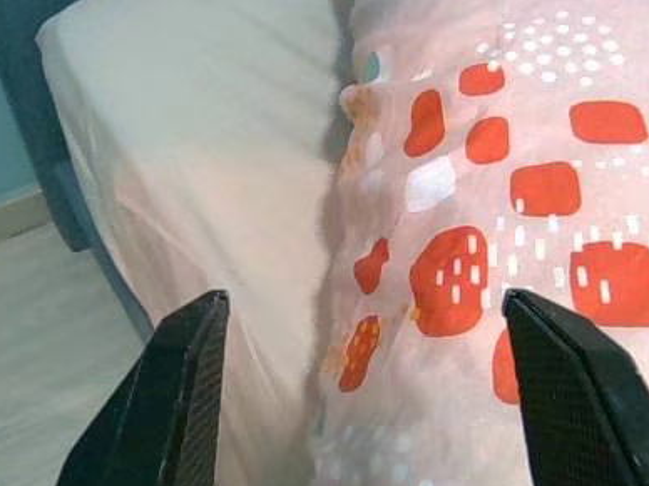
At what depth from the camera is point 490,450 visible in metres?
0.22

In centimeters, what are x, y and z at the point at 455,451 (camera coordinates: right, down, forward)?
(4.2, 6.7, 22.1)

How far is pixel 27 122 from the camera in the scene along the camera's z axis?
75.0 cm

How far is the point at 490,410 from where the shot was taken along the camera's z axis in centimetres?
22.4

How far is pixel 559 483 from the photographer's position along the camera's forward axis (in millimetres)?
92

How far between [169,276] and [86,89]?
193mm

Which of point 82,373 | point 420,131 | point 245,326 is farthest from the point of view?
point 82,373

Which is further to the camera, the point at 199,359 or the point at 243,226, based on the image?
the point at 243,226

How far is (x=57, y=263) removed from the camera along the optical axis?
0.93 meters

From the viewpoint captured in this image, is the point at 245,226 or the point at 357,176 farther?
the point at 245,226

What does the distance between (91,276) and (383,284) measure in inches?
28.16

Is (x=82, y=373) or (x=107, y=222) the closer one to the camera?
(x=107, y=222)

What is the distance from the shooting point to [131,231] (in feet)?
1.69

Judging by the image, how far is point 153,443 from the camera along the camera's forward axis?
0.247 ft

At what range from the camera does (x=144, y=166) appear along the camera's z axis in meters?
0.49

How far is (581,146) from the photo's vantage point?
0.28 meters

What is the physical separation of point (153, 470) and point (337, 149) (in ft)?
1.42

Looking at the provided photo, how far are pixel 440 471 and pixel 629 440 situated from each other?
153 millimetres

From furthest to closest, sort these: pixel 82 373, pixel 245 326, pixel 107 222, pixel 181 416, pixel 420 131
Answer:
1. pixel 82 373
2. pixel 107 222
3. pixel 245 326
4. pixel 420 131
5. pixel 181 416

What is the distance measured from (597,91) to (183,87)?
342 mm

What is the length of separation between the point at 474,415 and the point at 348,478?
2.12 inches

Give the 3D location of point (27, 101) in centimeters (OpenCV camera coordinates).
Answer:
(-32.3, -15.5, 72.3)

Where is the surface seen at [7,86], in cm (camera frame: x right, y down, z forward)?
(-34.5, -17.1, 72.1)
